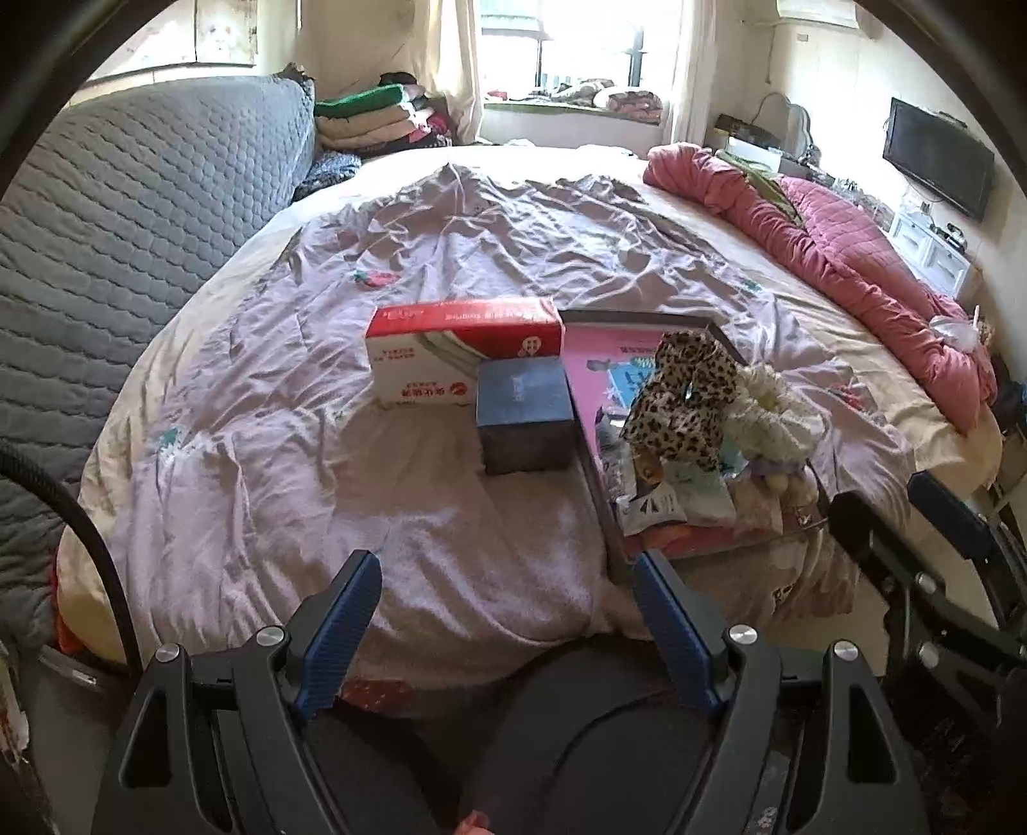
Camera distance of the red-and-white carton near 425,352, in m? about 0.335 metres
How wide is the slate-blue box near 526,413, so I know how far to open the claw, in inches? about 2.9 inches
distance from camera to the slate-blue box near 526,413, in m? about 0.299 metres
